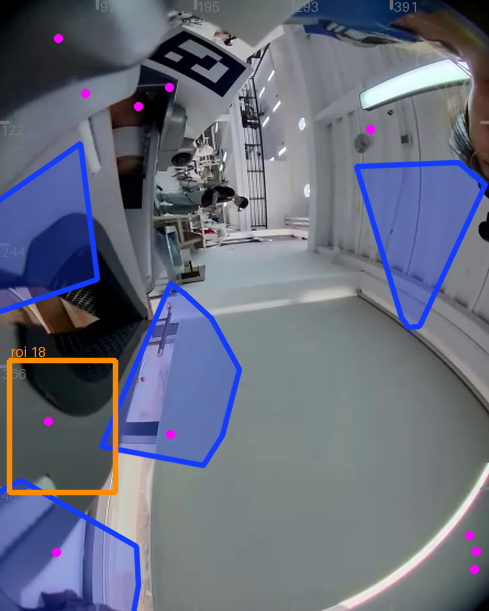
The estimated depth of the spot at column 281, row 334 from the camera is 1.13 metres.
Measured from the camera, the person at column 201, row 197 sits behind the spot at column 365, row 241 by 0.73 metres.
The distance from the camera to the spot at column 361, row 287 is 1.62 metres.
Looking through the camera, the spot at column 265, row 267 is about 1.83 metres away.
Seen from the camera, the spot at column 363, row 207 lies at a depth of 1.71 metres.
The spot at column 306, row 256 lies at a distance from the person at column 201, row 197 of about 1.98 metres.
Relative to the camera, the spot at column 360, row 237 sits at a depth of 1.90 metres.
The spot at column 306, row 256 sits 2.23 metres from the camera.
